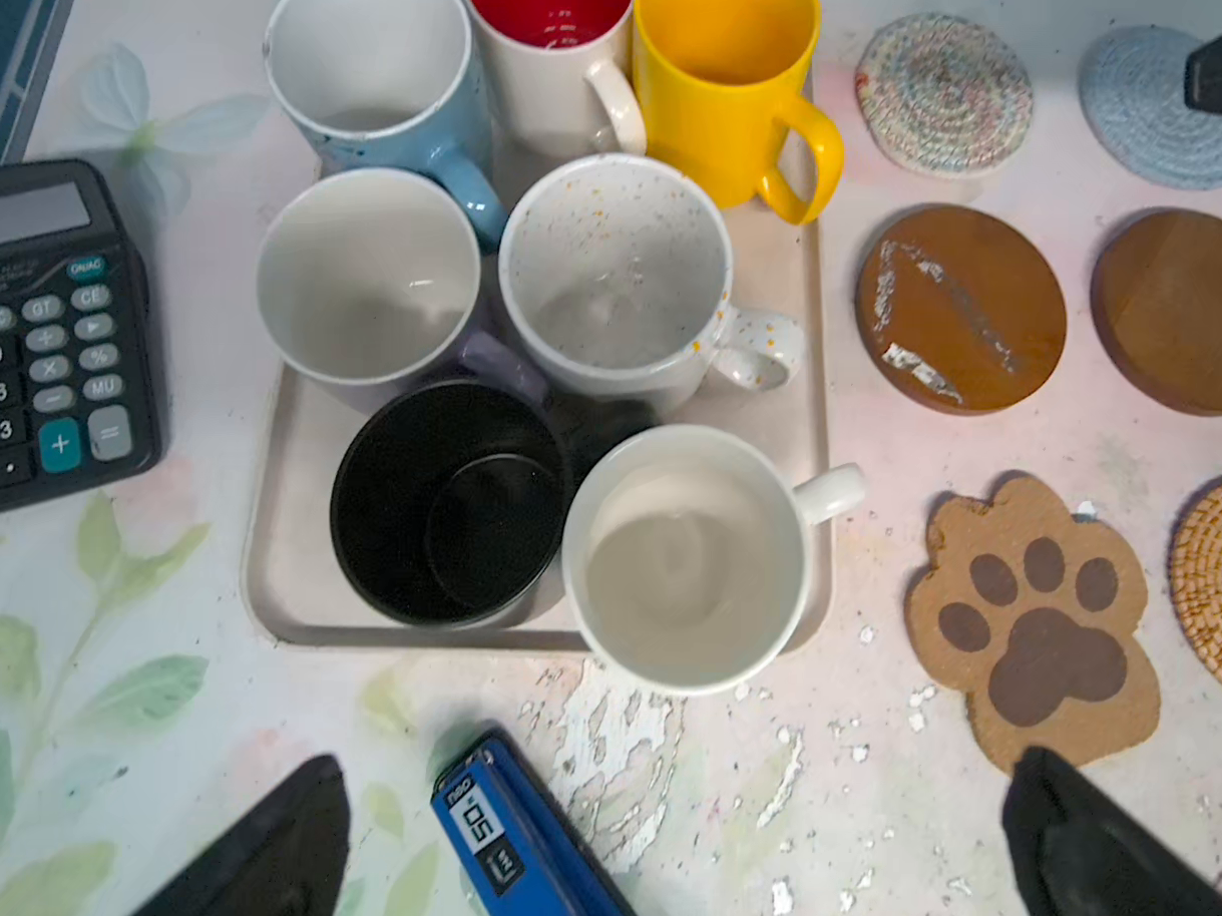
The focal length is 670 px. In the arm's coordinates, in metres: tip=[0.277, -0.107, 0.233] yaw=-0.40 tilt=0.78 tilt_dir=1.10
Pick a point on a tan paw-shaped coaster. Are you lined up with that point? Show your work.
Tan paw-shaped coaster: pixel (1033, 621)
Spot straight below the gripper: (639, 692)
Offset right in the image ≈ 0.190 m
Offset up in the image ≈ 0.018 m
Image right, in the arm's axes = (cos(yaw), sin(yaw)) = (cos(-0.40), sin(-0.40)) = (0.921, -0.389)
Image up, in the arm's axes = (-sin(yaw), cos(yaw)) = (0.389, 0.921)
Move = offset right · image right + offset up · image up = 0.190 · (0.921, -0.389) + 0.018 · (0.389, 0.921) = (0.182, -0.057) m
Target = tip + move = (0.277, -0.107) + (0.182, -0.057) = (0.459, -0.164) m
Distance to move = √(0.182² + (-0.057)²) = 0.191 m
Lined up (within 0.02 m)? 0.191 ≥ 0.02, so no
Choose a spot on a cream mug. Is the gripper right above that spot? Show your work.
Cream mug: pixel (684, 558)
Spot straight below the gripper: (639, 692)
Offset right in the image ≈ 0.023 m
Offset up in the image ≈ 0.046 m
Image right, in the arm's axes = (cos(yaw), sin(yaw)) = (cos(-0.40), sin(-0.40)) = (0.921, -0.389)
Image up, in the arm's axes = (-sin(yaw), cos(yaw)) = (0.389, 0.921)
Move = offset right · image right + offset up · image up = 0.023 · (0.921, -0.389) + 0.046 · (0.389, 0.921) = (0.039, 0.033) m
Target = tip + move = (0.277, -0.107) + (0.039, 0.033) = (0.316, -0.074) m
Distance to move = √(0.039² + 0.033²) = 0.051 m
Lined up (within 0.02 m)? 0.051 ≥ 0.02, so no
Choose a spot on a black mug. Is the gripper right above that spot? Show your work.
Black mug: pixel (444, 504)
Spot straight below the gripper: (639, 692)
Offset right in the image ≈ -0.089 m
Offset up in the image ≈ 0.070 m
Image right, in the arm's axes = (cos(yaw), sin(yaw)) = (cos(-0.40), sin(-0.40)) = (0.921, -0.389)
Image up, in the arm's axes = (-sin(yaw), cos(yaw)) = (0.389, 0.921)
Move = offset right · image right + offset up · image up = -0.089 · (0.921, -0.389) + 0.070 · (0.389, 0.921) = (-0.055, 0.099) m
Target = tip + move = (0.277, -0.107) + (-0.055, 0.099) = (0.222, -0.008) m
Distance to move = √((-0.055)² + 0.099²) = 0.113 m
Lined up (within 0.02 m)? 0.113 ≥ 0.02, so no
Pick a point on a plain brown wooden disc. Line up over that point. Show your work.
Plain brown wooden disc: pixel (1197, 312)
Spot straight below the gripper: (639, 692)
Offset right in the image ≈ 0.304 m
Offset up in the image ≈ 0.168 m
Image right, in the arm's axes = (cos(yaw), sin(yaw)) = (cos(-0.40), sin(-0.40)) = (0.921, -0.389)
Image up, in the arm's axes = (-sin(yaw), cos(yaw)) = (0.389, 0.921)
Move = offset right · image right + offset up · image up = 0.304 · (0.921, -0.389) + 0.168 · (0.389, 0.921) = (0.345, 0.036) m
Target = tip + move = (0.277, -0.107) + (0.345, 0.036) = (0.622, -0.071) m
Distance to move = √(0.345² + 0.036²) = 0.347 m
Lined up before the move (within 0.02 m)? 0.347 ≥ 0.02, so no
